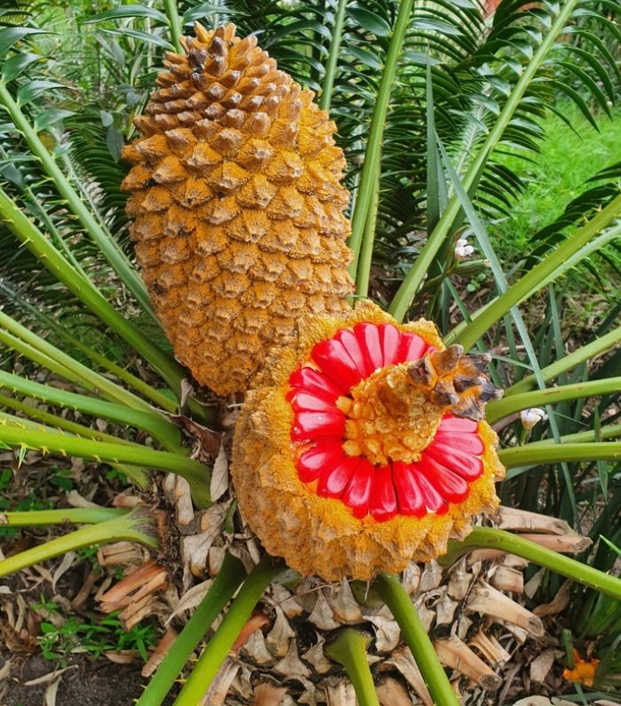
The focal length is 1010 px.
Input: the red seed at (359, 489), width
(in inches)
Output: The width across the red seed at (359, 489) works out to 0.8 in.
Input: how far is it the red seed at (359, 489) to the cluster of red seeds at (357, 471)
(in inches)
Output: The 3D distance between the red seed at (359, 489) and the cluster of red seeds at (357, 471) comes to 0.7 in.
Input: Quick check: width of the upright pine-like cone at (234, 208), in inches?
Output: The estimated width of the upright pine-like cone at (234, 208) is 7.9 in.
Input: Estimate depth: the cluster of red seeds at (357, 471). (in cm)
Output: The cluster of red seeds at (357, 471) is at a depth of 85.2 cm.
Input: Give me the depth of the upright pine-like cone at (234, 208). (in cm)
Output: The upright pine-like cone at (234, 208) is at a depth of 90.4 cm.
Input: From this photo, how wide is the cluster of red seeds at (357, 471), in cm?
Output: Width-wise, the cluster of red seeds at (357, 471) comes in at 17.6 cm.
